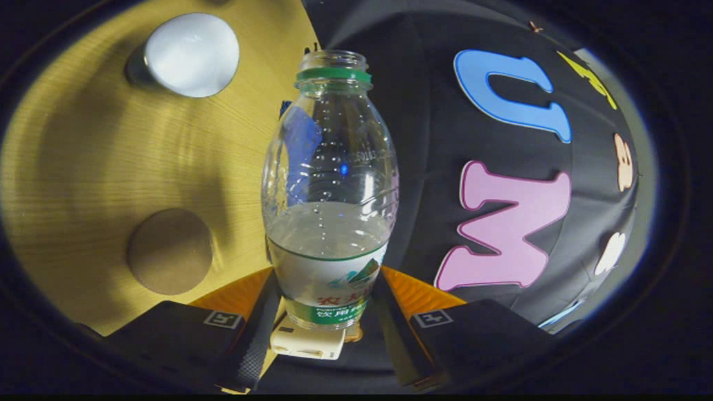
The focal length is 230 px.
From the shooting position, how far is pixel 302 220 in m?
0.091

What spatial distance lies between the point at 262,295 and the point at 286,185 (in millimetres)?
67

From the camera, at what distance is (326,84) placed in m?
0.084

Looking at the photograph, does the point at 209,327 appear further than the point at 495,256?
No

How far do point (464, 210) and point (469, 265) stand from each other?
0.147m

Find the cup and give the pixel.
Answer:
(191, 55)

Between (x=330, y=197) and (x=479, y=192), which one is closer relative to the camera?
(x=330, y=197)

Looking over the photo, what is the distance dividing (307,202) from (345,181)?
0.018 m

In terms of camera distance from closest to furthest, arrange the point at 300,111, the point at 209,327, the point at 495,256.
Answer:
the point at 209,327 < the point at 300,111 < the point at 495,256

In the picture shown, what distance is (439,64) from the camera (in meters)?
0.521

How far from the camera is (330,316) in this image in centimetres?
11.9

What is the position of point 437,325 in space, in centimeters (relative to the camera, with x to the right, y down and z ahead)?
(3.5, 5.5, 7.4)

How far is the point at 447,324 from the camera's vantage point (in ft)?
0.242

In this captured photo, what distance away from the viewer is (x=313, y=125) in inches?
3.31

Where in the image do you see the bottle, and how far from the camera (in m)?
[330,190], 0.087 m

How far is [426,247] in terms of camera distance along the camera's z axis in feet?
1.706

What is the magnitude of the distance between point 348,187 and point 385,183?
1.8cm

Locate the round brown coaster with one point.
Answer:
(169, 251)

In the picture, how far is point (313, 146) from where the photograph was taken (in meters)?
0.084

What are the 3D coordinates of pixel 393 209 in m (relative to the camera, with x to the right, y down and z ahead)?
(0.018, 0.005, 0.107)
